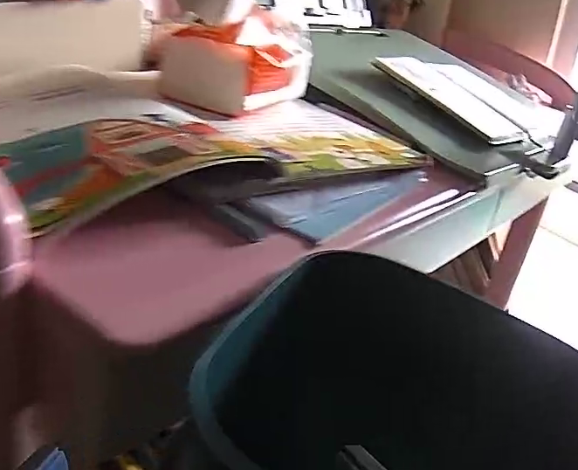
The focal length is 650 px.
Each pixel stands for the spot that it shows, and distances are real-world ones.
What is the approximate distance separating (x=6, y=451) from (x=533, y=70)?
46.02 inches

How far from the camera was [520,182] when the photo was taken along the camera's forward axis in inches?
30.63

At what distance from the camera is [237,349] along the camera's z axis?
1.097ft

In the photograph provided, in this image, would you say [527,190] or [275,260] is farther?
[527,190]

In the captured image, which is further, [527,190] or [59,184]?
[527,190]

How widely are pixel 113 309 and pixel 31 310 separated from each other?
0.050m

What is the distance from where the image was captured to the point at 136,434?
1.129 ft

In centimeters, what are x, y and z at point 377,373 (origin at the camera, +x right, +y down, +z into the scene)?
(6.1, 9.2, 43.4)

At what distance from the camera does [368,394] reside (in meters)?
0.438

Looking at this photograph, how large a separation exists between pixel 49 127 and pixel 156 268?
0.152 m

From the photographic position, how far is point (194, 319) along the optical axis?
32.4 cm

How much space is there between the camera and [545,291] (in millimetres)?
2328

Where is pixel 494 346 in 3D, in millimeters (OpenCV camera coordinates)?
(135, 69, 409)

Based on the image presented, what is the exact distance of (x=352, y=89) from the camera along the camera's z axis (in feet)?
2.268

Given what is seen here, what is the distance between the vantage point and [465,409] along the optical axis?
1.377 ft

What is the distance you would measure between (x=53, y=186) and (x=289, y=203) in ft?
0.521

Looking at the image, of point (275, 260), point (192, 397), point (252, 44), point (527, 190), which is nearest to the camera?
point (192, 397)

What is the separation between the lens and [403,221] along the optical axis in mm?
510

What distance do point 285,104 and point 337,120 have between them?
0.052 meters

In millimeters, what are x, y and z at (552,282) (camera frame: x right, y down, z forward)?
(1020, 162, 2385)

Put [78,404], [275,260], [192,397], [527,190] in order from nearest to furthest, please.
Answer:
[192,397] < [78,404] < [275,260] < [527,190]

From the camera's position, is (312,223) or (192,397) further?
(312,223)

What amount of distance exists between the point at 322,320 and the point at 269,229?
67 millimetres
